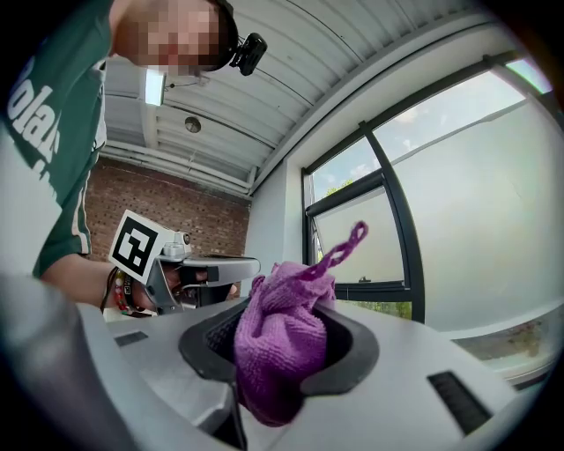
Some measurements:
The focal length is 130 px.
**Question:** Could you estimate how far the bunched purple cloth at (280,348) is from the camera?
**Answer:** Close to 55 millimeters.

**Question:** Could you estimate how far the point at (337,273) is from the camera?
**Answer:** Close to 1193 millimeters.

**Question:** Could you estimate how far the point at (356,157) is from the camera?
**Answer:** Close to 1153 millimeters.

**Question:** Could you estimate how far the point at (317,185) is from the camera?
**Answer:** Close to 1565 millimeters.

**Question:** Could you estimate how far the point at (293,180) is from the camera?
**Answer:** Close to 1554 millimeters.

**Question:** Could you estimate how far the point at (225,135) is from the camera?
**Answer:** Close to 1509 millimeters.

